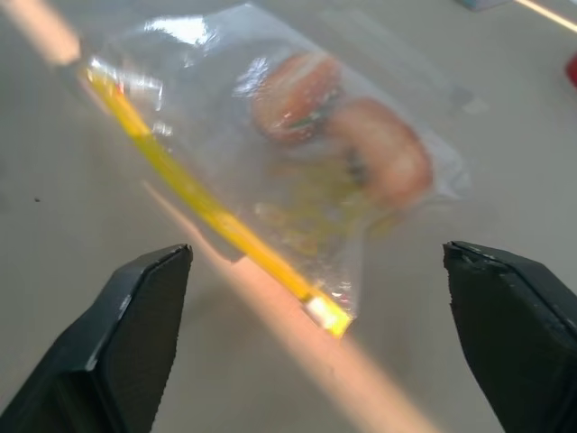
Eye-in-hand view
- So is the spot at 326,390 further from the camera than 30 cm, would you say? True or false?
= False
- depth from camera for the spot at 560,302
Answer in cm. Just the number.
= 6.3
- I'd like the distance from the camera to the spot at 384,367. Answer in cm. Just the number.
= 15.6
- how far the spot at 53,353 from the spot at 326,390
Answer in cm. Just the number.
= 12.0
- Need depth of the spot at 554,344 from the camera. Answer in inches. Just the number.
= 2.3
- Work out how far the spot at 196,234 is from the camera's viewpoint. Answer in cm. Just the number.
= 17.6
